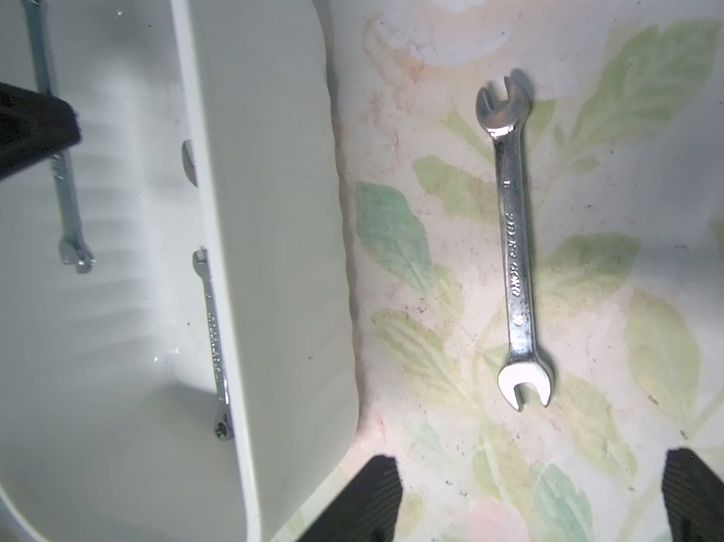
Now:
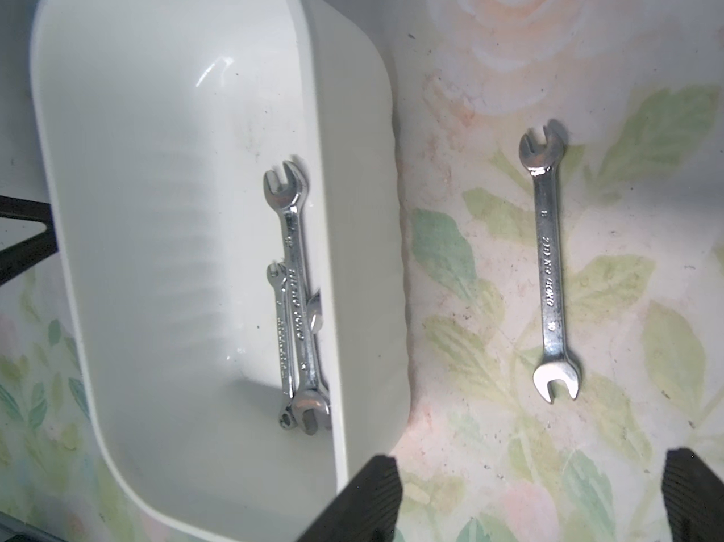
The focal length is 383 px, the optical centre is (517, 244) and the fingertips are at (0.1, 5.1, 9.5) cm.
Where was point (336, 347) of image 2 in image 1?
[233, 341]
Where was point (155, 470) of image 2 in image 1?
[56, 493]
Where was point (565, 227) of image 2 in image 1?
[533, 201]
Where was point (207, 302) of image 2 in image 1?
[127, 295]
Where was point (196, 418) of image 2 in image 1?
[112, 430]
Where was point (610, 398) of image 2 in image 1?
[588, 404]
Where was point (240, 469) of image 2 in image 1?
[161, 489]
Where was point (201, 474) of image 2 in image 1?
[113, 497]
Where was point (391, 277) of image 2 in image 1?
[329, 263]
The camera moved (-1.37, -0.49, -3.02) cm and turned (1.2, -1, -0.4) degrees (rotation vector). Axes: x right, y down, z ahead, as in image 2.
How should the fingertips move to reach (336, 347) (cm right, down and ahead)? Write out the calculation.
Match in image 1: (233, 341)
Lens distortion: small
Without the rotation = (233, 341) rotated by (-1.2, 1, 0.4) degrees = (241, 346)
Shift in x = 241 - 336 = -95 px
Pixels from centre = 241 - 517 = -276 px
Depth = (focal length * move right - pixels from centre * move ahead) / shift = (383 * (-1.37) - (-276) * (-3.02)) / (-95) = (-524.71 - 833.52) / (-95) = -1358.23 / (-95) = 14.3 cm
Right of the camera ~ -6.8 cm
Down from the camera ~ 3.6 cm
Offset = (right, down, depth) - fingertips = (-6.8, 3.6, 14.3) - (0.1, 5.1, 9.5) = (-6.9, -1.5, 4.8) cm
Between the fingers? no
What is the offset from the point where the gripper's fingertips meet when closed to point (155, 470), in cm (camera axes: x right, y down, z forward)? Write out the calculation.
Match in image 1: (56, 493)
Lens distortion: small
Without the rotation = (56, 493) rotated by (-1.2, 1, 0.4) degrees = (64, 496)
Shift in x = 64 - 155 = -91 px
Pixels from centre = 64 - 517 = -453 px
Depth = (focal length * move right - pixels from centre * move ahead) / shift = (383 * (-1.37) - (-453) * (-3.02)) / (-91) = (-524.71 - 1368.06) / (-91) = -1892.77 / (-91) = 20.8 cm
Right of the camera ~ -19.7 cm
Down from the camera ~ 11.4 cm
Offset = (right, down, depth) - fingertips = (-19.7, 11.4, 20.8) - (0.1, 5.1, 9.5) = (-19.8, 6.3, 11.3) cm
Between the fingers? no
